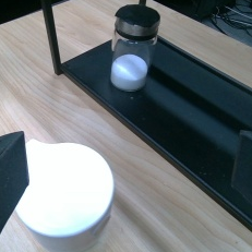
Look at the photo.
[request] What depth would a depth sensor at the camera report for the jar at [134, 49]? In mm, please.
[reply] Approximately 303 mm
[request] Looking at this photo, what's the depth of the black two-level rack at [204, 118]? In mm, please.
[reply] Approximately 343 mm
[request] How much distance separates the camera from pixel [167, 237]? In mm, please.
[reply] Approximately 251 mm
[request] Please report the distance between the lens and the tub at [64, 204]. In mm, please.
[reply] Approximately 131 mm
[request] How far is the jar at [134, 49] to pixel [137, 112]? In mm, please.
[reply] Approximately 86 mm
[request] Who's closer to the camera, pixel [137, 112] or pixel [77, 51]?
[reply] Pixel [137, 112]
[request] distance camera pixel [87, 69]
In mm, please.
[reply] Approximately 385 mm
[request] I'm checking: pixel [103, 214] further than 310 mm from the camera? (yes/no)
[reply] No
